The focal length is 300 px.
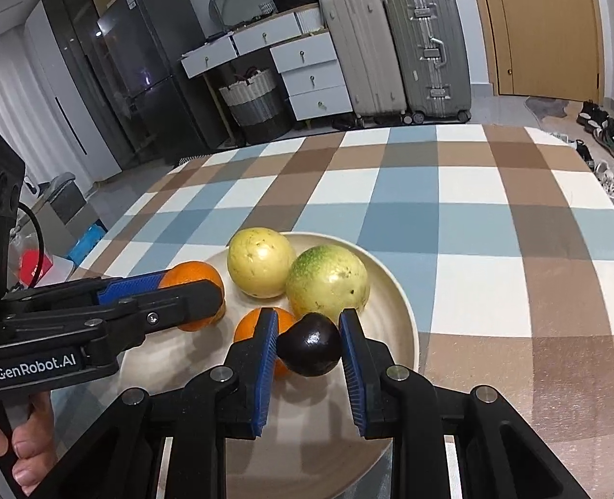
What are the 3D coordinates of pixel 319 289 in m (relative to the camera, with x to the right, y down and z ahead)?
(0.007, 0.021, 0.155)

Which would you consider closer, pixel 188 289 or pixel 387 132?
pixel 188 289

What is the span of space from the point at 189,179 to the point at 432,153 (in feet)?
1.28

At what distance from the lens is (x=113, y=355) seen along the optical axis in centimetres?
8.1

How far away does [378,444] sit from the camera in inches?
4.19

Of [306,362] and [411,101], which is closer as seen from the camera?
[306,362]

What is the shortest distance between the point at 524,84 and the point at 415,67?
0.97 meters

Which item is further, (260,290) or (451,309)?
(260,290)

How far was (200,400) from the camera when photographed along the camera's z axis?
0.218 ft

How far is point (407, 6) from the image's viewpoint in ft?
3.20

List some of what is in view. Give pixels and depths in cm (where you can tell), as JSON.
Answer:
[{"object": "small orange", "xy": [252, 326]}, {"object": "small dark fruit", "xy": [309, 343], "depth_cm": 10.8}]

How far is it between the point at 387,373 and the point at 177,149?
97.29 inches

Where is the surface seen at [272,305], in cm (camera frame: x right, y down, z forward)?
(-2.5, 4.0, 21.0)

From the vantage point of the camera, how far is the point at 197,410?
63 mm

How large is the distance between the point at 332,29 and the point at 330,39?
0.195ft

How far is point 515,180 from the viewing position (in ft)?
0.76

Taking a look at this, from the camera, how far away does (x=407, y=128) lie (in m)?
0.37

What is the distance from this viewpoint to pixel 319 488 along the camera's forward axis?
0.10 meters
